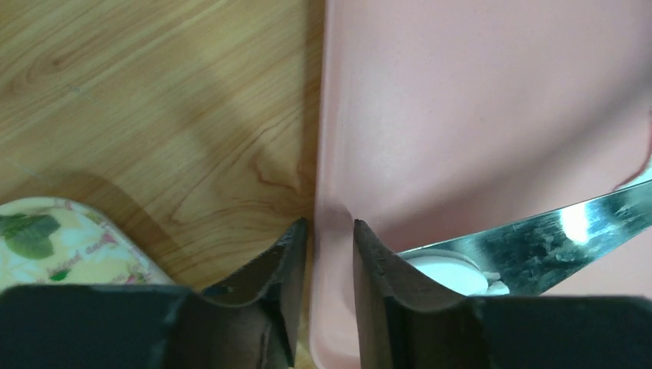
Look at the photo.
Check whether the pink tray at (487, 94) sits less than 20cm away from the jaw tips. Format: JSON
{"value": true}
